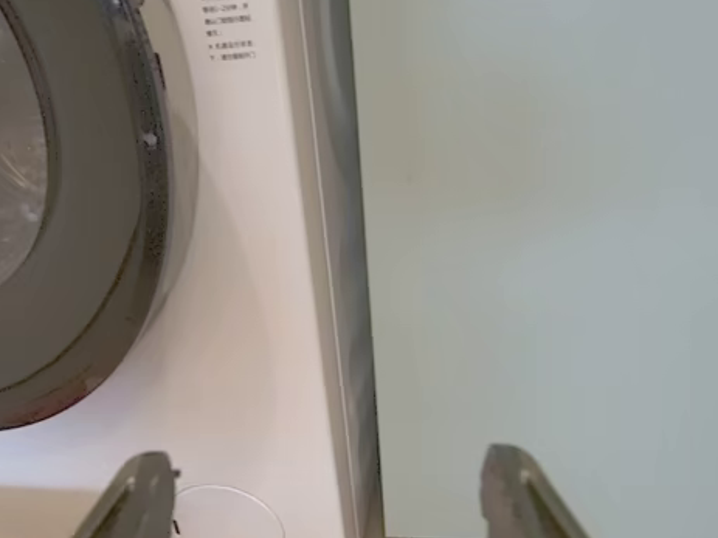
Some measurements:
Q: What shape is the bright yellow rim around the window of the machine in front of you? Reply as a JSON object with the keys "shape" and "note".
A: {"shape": "round", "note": "The rim is dark grey, not bright yellow."}
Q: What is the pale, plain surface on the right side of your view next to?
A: It is next to the side of the white appliance.
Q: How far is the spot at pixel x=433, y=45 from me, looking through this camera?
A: Maybe 472 millimeters.
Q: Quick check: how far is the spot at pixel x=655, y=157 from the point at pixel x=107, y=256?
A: approx 356 millimeters
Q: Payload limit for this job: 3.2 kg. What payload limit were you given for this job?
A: 3.2 kg
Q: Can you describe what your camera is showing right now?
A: I see the front of a white appliance with a round, dark-rimmed door, like a front-loading washing machine, with some small printed text near the top. A plain, pale surface fills the right side of the view. Two blurry dark gripper fingertips show at the bottom edge.
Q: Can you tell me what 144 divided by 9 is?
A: 144 divided by 9 is 16.
